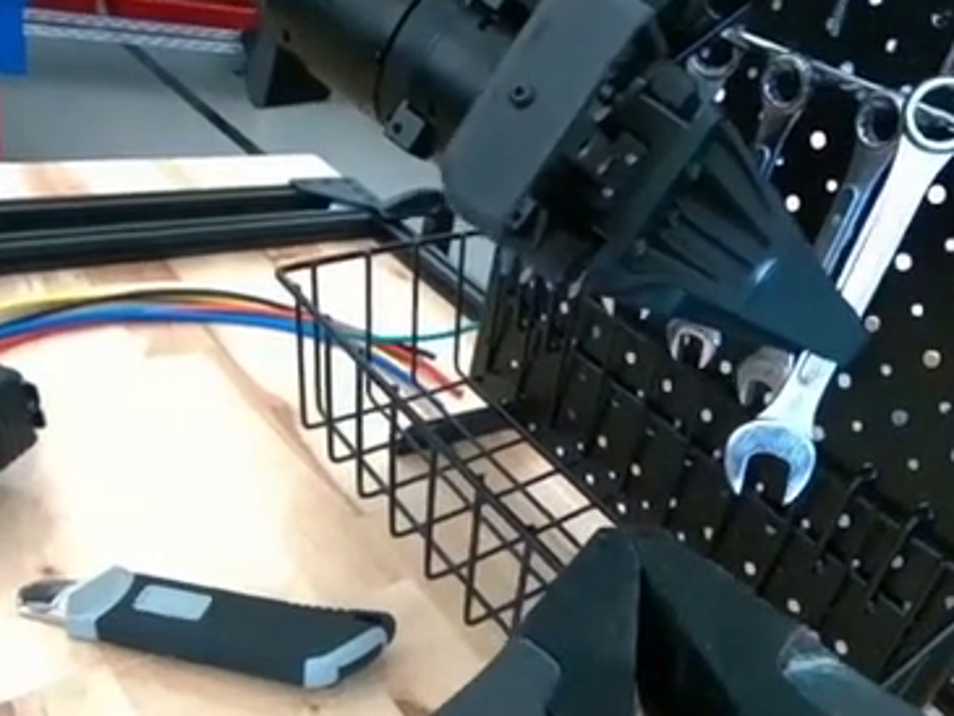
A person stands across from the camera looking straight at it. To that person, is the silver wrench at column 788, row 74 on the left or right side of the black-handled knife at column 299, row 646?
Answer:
Left
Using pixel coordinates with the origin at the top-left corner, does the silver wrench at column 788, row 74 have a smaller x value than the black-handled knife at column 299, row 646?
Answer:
No
